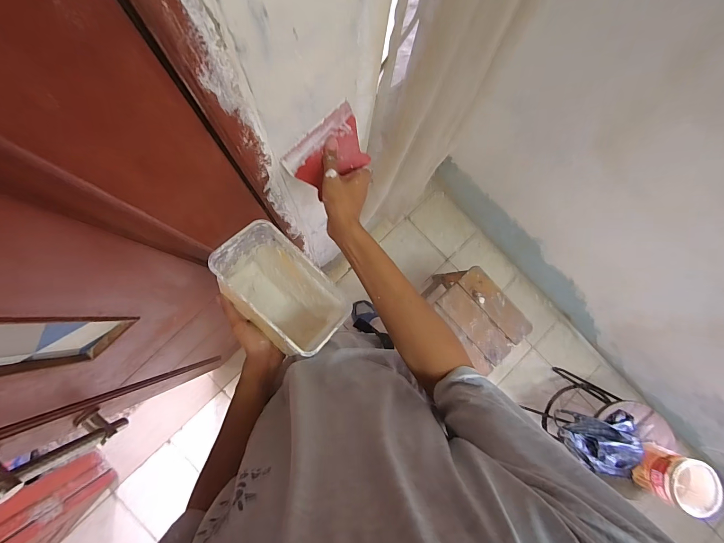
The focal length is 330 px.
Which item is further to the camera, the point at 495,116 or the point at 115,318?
the point at 495,116

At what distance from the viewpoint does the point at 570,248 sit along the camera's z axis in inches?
53.00

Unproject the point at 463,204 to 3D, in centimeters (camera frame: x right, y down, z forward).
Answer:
(49.6, -32.9, 163.8)

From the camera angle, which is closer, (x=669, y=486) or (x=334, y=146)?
(x=334, y=146)

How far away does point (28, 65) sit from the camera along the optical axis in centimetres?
18.2

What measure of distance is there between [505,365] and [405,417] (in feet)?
4.90

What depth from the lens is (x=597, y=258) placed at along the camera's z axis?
129.4cm

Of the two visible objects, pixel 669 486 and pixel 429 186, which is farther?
pixel 429 186

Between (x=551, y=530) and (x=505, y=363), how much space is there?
1607mm

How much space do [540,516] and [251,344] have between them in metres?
0.44

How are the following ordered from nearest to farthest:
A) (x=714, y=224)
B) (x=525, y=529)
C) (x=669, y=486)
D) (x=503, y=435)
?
(x=525, y=529)
(x=503, y=435)
(x=714, y=224)
(x=669, y=486)

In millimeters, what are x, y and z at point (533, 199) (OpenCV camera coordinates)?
(658, -276, 1282)

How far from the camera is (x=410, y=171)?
30.03 inches

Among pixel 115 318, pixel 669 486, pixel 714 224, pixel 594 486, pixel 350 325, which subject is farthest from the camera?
pixel 669 486

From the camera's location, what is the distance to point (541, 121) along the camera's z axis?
99.9 centimetres

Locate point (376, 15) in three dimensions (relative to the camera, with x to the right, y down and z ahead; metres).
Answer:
(0.016, -0.282, 0.367)

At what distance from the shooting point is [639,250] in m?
1.14

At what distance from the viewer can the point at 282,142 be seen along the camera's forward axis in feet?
1.42

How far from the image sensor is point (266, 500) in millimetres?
275

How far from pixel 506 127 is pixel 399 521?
1186mm

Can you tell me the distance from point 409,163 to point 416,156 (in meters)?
0.02

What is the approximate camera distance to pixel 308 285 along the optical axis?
21.51 inches

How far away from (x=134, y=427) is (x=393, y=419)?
163.2cm
